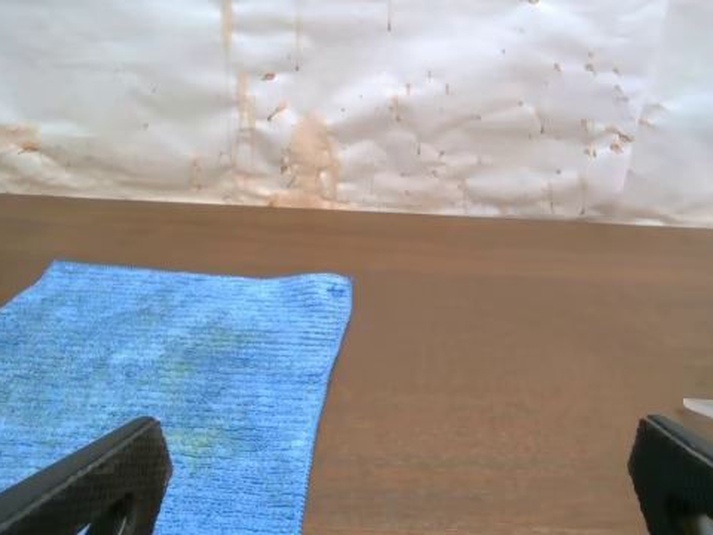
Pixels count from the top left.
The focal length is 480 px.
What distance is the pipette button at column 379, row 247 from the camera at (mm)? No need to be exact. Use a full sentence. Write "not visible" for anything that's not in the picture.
not visible

